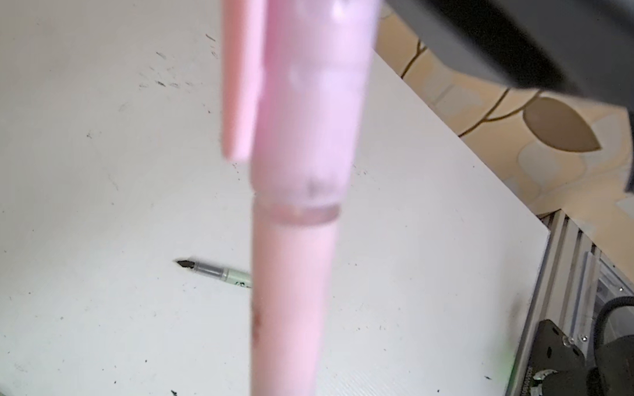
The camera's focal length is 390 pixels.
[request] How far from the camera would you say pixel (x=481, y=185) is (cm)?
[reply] 59.3 cm
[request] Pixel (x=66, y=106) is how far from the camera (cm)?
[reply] 34.1 cm
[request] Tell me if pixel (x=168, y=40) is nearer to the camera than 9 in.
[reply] no
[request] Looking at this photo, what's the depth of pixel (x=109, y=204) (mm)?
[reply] 319 mm
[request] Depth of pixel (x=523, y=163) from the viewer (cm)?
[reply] 66.2 cm
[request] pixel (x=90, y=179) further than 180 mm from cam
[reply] yes
